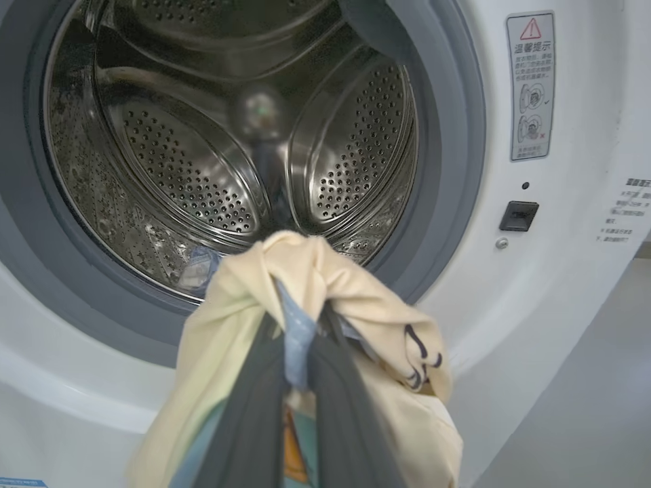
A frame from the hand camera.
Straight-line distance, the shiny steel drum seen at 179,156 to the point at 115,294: 31 cm.
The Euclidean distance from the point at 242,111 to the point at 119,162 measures 21 cm.
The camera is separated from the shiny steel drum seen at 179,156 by 51 cm.
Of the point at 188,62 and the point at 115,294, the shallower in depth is the point at 115,294.
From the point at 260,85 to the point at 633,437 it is 84 cm.
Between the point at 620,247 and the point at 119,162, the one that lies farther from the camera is the point at 119,162.
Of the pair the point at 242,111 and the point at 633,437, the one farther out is the point at 633,437.
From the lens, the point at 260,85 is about 45 cm away.
